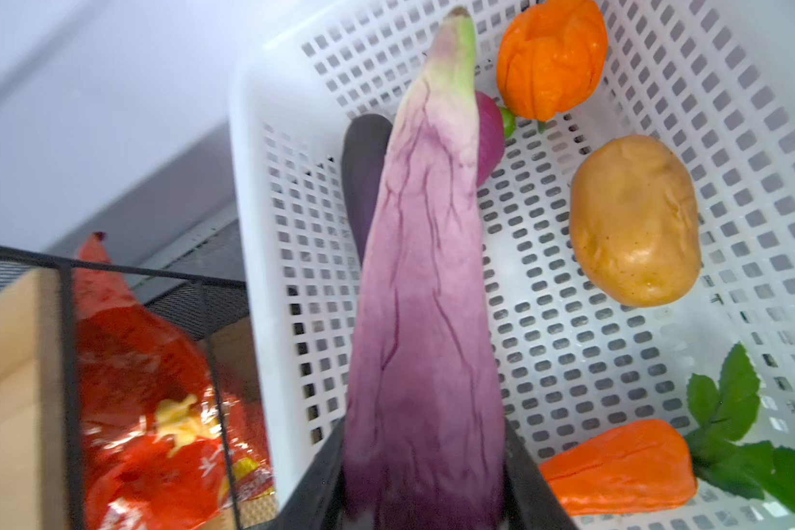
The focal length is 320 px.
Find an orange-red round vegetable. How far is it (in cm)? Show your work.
Pixel: (555, 39)
Edge pixels: (528, 8), (575, 105)
Size in pixels = √((575 − 528)² + (105 − 8)²) = 108 px
Real size ≈ 6.4 cm
Depth = focal length × real size / size in pixels = 320 × 6.4 / 108 = 19.0 cm
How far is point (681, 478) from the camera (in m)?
0.158
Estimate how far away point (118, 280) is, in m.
0.204
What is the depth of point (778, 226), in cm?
14.2
